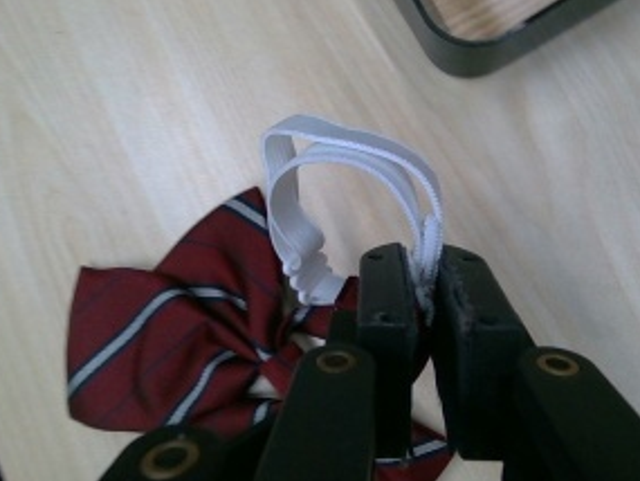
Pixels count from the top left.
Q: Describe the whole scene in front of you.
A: My black gripper is holding a white elastic band attached to a dark red bow tie with pale and navy stripes. The bow tie rests on a light wood-grain surface. Part of a dark-rimmed object with rounded corners shows at the top right.
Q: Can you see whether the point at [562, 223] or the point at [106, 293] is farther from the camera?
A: point at [106, 293]
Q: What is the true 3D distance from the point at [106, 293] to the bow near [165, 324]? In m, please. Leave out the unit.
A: 0.030
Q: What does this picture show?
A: It shows a black robotic gripper pinching the white elastic strap of a striped dark red bow tie on a light wooden surface.
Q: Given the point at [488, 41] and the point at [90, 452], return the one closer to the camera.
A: point at [488, 41]
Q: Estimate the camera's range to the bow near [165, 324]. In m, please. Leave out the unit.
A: 0.190
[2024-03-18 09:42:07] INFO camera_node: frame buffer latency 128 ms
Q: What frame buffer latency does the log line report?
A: 128 ms
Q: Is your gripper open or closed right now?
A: It is nearly closed, with its jaws pinching a white elastic band.
